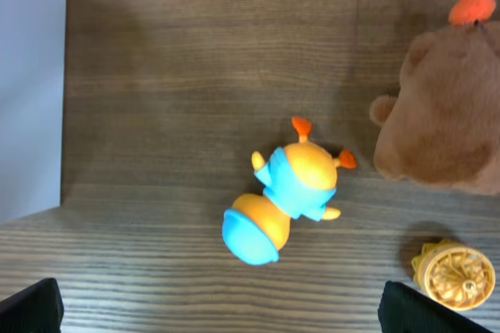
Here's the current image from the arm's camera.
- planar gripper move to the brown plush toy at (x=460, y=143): right by 135 millimeters / up by 13 millimeters
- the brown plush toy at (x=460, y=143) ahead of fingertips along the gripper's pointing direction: 103 millimeters
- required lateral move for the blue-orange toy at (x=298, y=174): right
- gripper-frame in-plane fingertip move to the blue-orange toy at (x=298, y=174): right by 51 millimeters / down by 21 millimeters
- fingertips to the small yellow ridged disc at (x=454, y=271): 231 millimeters
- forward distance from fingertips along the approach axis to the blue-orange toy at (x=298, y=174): 134 millimeters
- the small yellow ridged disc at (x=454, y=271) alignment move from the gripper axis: right by 174 millimeters / down by 93 millimeters
